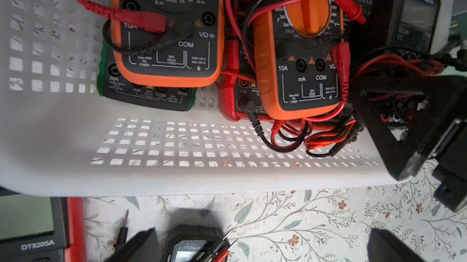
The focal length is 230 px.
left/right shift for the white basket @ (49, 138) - 127mm to the left.
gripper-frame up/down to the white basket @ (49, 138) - 14mm up.
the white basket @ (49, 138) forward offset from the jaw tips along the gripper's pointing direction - 53mm.
